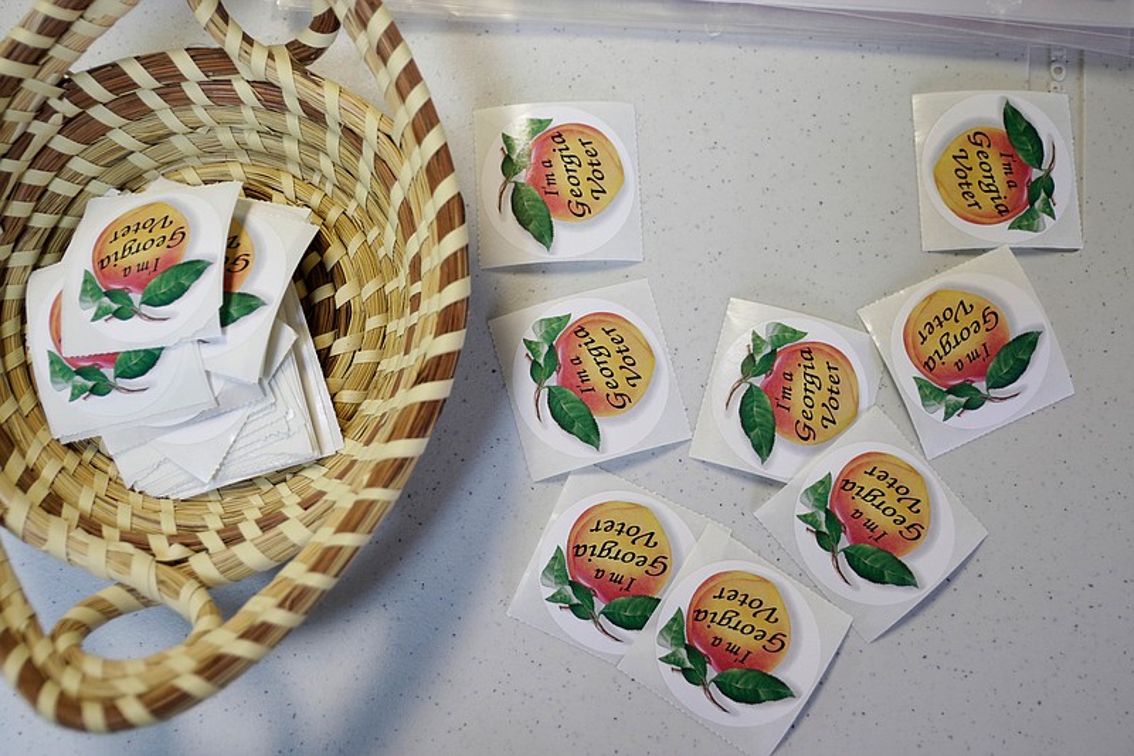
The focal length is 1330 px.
Query: I'm wondering whether the sticker pile located at <183, 338> is less wide than 80 millimetres.
Result: no
Query: Find the depth of the sticker pile located at <183, 338>. Use a full sentence.
Result: From where the picture was taken, the sticker pile located at <183, 338> is about 435 millimetres away.
